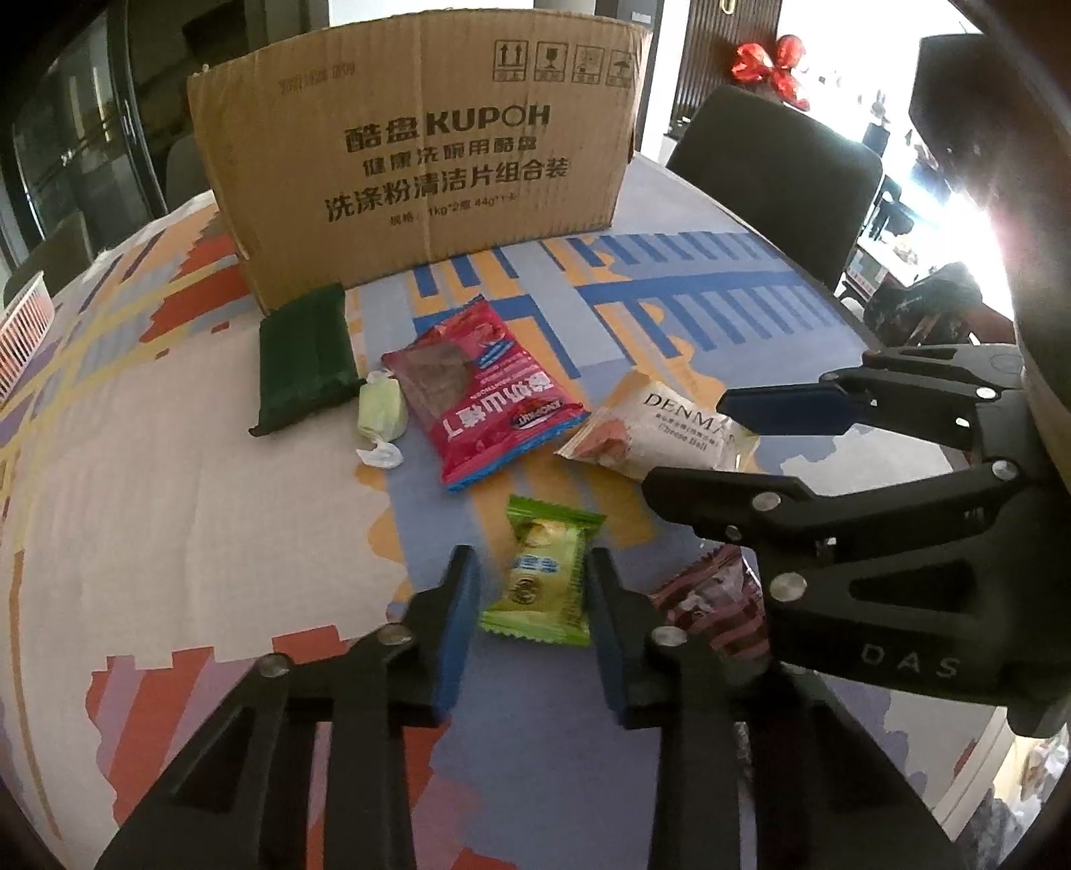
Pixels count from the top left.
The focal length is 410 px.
For the cardboard box near (362, 152) to be centred across the width of the image, it must move to the right.
camera-frame move from the red snack pouch near (481, 397) to the cardboard box near (362, 152): 6 cm left, 12 cm up and 1 cm back
